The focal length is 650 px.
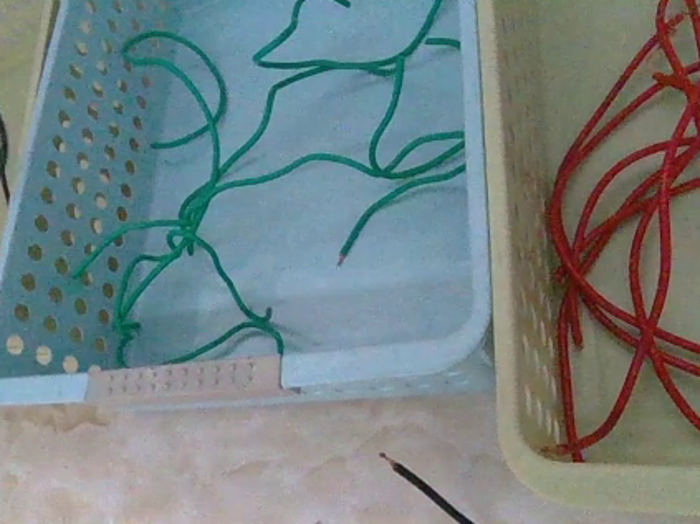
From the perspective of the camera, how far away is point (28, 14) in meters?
0.46

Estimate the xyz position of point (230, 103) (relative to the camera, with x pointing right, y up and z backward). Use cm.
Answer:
(-6.9, 9.1, -37.8)

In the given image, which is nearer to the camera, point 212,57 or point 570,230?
point 570,230

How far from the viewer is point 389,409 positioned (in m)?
0.27

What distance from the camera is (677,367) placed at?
0.736 feet

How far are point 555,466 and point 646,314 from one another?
4.08 inches

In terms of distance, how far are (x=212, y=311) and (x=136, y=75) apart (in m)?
0.16

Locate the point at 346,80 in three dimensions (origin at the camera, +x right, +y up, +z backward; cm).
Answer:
(-0.2, 9.5, -35.1)

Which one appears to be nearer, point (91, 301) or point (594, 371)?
point (594, 371)

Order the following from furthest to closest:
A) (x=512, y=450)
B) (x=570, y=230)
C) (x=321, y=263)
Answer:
(x=321, y=263) → (x=570, y=230) → (x=512, y=450)

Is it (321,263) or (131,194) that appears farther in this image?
(131,194)

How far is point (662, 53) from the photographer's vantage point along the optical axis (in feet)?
0.93

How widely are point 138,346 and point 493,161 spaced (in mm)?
213

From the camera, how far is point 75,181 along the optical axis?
0.32 meters

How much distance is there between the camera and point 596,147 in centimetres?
27.9

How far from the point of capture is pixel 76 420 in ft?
1.09

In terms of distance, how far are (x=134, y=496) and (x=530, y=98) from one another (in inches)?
9.84

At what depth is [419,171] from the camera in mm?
305

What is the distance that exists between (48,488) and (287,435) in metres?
0.14

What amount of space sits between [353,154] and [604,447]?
178 millimetres

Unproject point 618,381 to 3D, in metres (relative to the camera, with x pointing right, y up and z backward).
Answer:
(0.097, -0.043, -0.237)

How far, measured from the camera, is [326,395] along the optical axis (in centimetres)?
27.2

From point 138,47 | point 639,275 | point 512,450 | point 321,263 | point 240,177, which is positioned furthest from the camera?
point 138,47
